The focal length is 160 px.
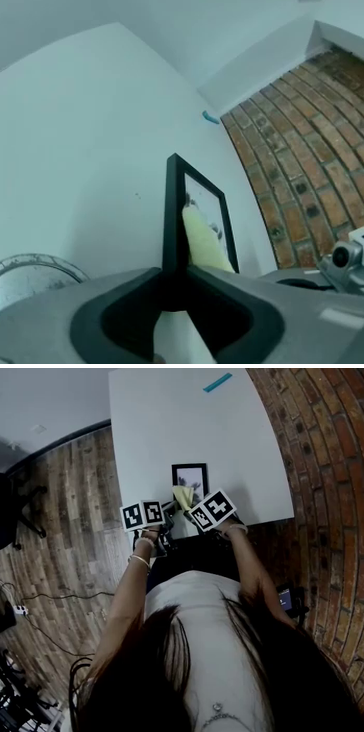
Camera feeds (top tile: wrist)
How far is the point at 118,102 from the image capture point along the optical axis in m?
0.16

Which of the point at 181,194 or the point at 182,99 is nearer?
the point at 181,194

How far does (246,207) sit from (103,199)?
343mm

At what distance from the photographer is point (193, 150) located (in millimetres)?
262

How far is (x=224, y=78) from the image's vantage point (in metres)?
0.64

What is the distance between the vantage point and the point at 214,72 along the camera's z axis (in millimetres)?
618

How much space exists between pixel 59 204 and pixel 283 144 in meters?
0.64

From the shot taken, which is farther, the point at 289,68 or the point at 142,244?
the point at 289,68

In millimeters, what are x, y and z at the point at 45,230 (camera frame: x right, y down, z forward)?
(-68, 24, 61)

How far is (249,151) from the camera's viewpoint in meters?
0.60

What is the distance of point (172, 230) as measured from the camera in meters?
0.12

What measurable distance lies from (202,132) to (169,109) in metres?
0.12

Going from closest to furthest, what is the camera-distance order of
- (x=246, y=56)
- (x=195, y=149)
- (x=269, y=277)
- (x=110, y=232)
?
(x=110, y=232) < (x=269, y=277) < (x=195, y=149) < (x=246, y=56)

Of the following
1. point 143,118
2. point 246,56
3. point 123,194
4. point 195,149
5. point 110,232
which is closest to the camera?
point 110,232

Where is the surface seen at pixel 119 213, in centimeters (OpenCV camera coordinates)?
(-4.3, 2.1, 10.1)

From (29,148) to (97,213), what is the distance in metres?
0.06

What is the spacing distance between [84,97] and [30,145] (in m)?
0.08

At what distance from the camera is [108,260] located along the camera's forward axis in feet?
0.26

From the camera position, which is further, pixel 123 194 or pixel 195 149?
pixel 195 149

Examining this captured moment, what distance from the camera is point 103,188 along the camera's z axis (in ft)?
0.33

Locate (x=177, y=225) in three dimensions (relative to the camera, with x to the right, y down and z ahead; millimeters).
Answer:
(-3, 35, 122)

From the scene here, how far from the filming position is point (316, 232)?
353 mm

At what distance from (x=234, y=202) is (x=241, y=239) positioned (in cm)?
7.8
